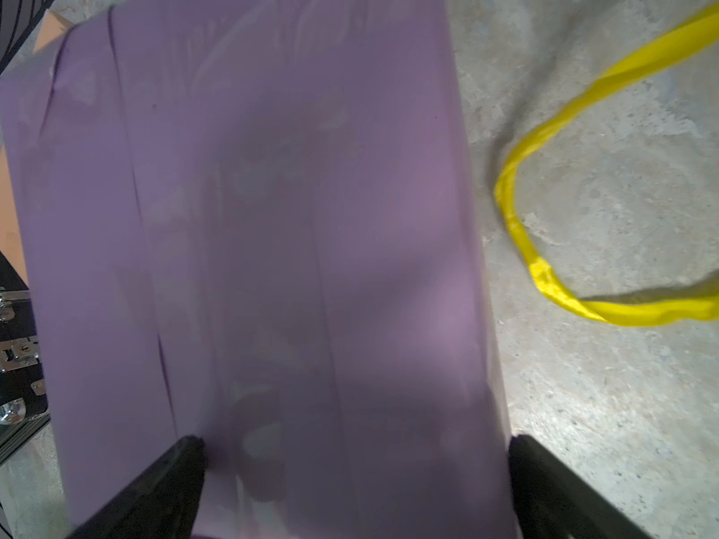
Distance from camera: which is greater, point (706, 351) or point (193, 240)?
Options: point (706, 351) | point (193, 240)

point (706, 351)

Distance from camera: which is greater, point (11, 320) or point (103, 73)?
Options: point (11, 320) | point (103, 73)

point (11, 320)

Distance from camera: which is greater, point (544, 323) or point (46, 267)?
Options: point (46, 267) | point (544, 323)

point (544, 323)

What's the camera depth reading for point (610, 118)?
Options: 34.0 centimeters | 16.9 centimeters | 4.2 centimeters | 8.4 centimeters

16.9 centimeters

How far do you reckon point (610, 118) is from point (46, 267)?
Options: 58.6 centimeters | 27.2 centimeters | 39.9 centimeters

27.2 centimeters

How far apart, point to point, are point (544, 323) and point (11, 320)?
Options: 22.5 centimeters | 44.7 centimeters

44.7 centimeters

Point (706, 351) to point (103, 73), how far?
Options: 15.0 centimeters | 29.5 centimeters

29.5 centimeters

